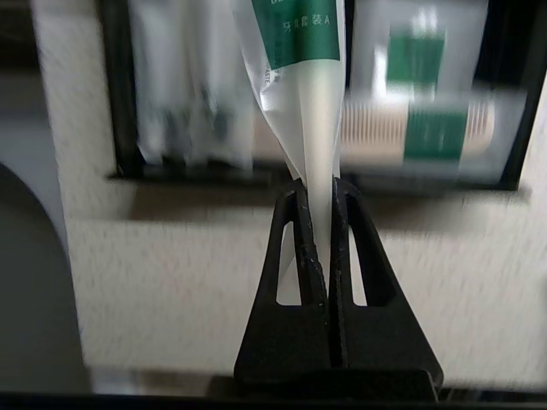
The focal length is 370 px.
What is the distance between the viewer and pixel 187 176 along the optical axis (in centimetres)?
20.3

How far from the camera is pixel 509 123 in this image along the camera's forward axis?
17.9 centimetres

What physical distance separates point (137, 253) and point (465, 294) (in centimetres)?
22.8

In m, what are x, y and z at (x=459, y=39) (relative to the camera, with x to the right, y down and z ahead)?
(0.093, -0.083, 0.182)

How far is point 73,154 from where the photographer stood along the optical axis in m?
0.238

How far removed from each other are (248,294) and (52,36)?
0.201 m

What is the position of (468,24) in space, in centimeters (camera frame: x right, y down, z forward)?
(9.7, -9.0, 18.1)

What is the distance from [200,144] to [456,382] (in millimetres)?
254

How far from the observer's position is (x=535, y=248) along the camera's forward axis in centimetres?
23.8

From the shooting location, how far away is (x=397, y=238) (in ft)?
0.795

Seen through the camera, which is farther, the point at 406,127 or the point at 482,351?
the point at 482,351

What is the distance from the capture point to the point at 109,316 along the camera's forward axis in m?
0.270

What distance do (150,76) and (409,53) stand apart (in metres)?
0.132

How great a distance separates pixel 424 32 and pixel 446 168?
7.0cm

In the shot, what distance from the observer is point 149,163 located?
204mm

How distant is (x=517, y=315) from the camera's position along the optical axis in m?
0.252

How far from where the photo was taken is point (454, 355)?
26.6cm

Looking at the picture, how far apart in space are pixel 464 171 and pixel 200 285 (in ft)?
0.595

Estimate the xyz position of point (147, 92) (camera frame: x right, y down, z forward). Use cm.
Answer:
(-6.4, -5.8, 19.2)

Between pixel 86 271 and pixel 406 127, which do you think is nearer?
pixel 406 127

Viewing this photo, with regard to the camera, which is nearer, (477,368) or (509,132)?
(509,132)
